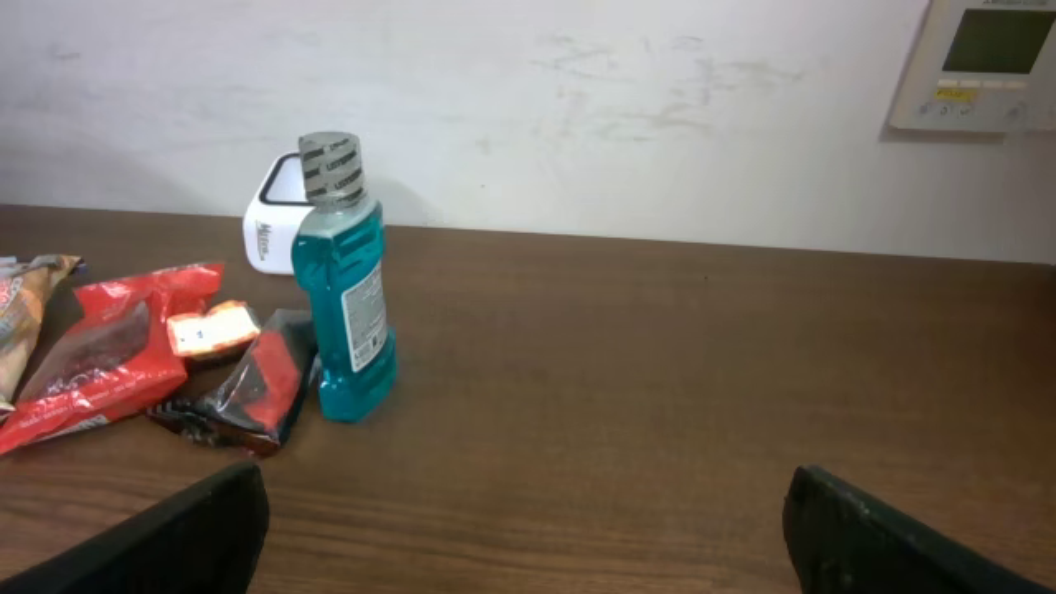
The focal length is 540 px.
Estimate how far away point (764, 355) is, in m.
0.43
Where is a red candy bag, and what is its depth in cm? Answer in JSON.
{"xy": [111, 370], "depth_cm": 32.3}
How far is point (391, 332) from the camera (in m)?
0.38
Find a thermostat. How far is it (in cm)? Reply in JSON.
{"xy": [980, 73], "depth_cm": 51.2}
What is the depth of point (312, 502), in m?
0.29
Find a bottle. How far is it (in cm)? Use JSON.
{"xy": [339, 245], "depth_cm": 28.7}
